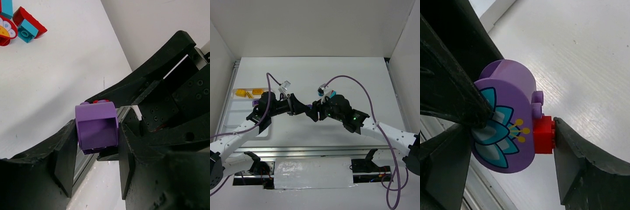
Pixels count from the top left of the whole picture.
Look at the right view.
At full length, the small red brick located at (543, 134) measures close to 21 mm.
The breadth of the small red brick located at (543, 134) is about 12 mm.
